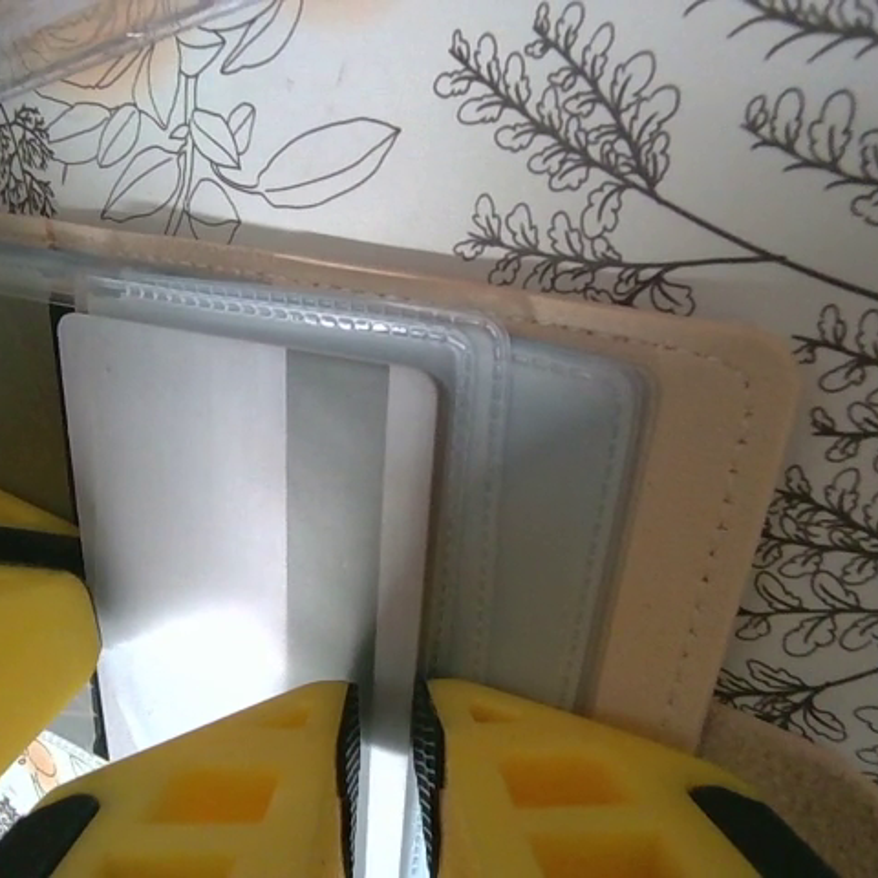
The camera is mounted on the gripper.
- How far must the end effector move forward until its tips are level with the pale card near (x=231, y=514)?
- Roughly 1.2 cm.
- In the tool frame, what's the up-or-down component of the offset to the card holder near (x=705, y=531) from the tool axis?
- 3.3 cm up.
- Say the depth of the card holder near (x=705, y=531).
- Roughly 7.2 cm.
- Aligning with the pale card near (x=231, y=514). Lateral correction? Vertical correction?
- 2.1 cm to the left; 2.2 cm up.
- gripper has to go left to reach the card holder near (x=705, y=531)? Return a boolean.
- False
